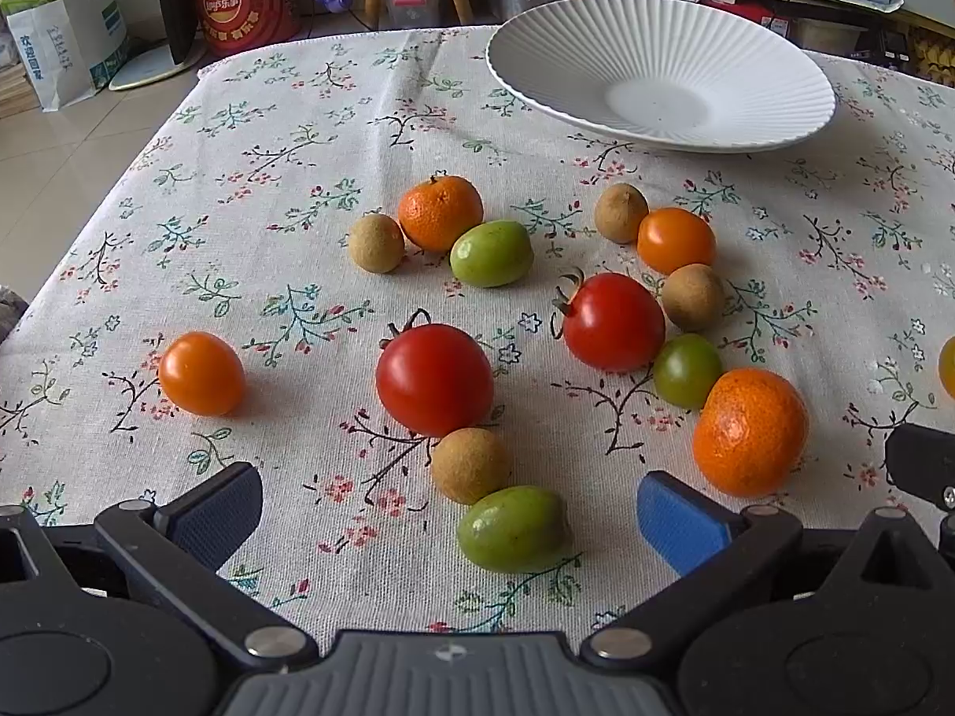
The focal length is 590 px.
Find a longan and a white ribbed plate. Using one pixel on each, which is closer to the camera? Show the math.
Longan: pixel (470, 464), depth ≈ 17.9 cm
White ribbed plate: pixel (661, 84), depth ≈ 34.5 cm
Compare the depths: 17.9 < 34.5
Closer to the camera: longan
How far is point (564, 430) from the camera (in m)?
0.207
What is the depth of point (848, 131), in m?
0.331
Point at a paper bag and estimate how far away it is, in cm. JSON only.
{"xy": [67, 27], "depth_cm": 107.3}
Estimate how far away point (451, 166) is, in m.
0.308
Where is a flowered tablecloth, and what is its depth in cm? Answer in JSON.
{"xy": [279, 169], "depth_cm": 32.6}
